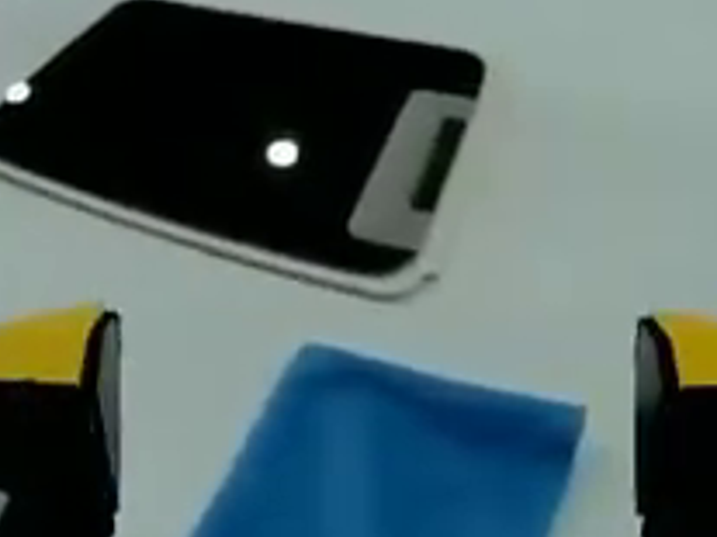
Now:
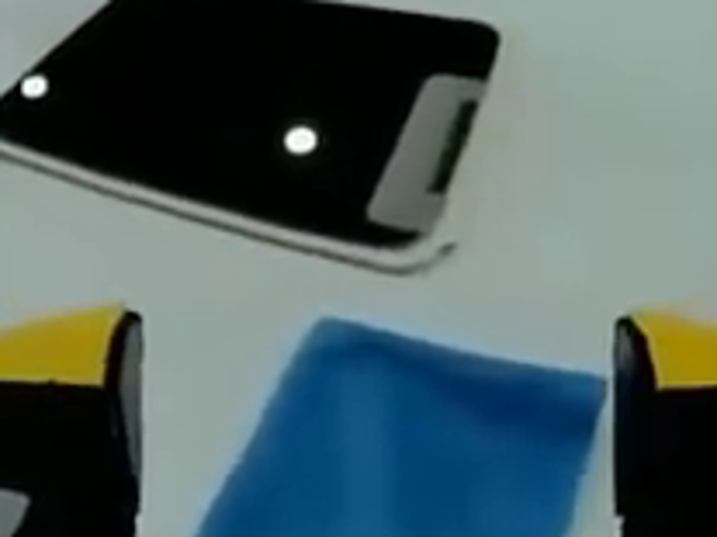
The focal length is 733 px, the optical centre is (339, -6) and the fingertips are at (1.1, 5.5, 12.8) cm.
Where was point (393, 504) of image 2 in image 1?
[375, 526]
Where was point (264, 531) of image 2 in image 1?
out of view
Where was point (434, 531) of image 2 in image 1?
out of view
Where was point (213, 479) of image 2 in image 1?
[198, 499]
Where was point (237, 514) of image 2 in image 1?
[222, 534]
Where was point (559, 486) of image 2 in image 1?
[537, 509]
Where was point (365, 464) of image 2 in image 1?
[348, 487]
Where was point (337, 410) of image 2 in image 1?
[321, 435]
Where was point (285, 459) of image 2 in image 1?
[270, 481]
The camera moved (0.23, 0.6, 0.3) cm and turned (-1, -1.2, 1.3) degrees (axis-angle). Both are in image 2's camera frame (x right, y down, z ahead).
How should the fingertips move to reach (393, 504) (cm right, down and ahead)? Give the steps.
Match in image 1: (375, 526)
Lens distortion: too large to triangulate
Estimated depth ~ 15.9 cm
Right of the camera ~ 1.4 cm
Down from the camera ~ 13.5 cm
Offset = (right, down, depth) - fingertips = (1.4, 13.5, 15.9) - (1.1, 5.5, 12.8) = (0.3, 8.0, 3.1) cm
Between the fingers? no
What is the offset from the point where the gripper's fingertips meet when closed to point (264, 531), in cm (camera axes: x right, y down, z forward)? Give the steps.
Match in image 1: out of view, so can't triangulate
Estimated depth ~ 15.5 cm
Right of the camera ~ -2.0 cm
Down from the camera ~ 14.2 cm
Offset = (right, down, depth) - fingertips = (-2.0, 14.2, 15.5) - (1.1, 5.5, 12.8) = (-3.1, 8.7, 2.7) cm
Between the fingers? no
